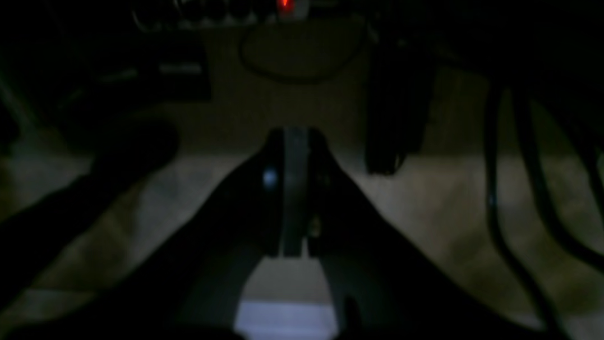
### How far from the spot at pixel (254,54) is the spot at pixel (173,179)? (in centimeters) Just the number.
38.0

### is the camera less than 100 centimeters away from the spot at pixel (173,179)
Yep

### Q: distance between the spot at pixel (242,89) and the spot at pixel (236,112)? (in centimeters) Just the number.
5.4

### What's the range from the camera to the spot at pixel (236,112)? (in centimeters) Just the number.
66.1

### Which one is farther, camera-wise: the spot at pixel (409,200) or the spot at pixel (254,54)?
spot at pixel (409,200)

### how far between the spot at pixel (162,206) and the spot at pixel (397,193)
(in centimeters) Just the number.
61.1

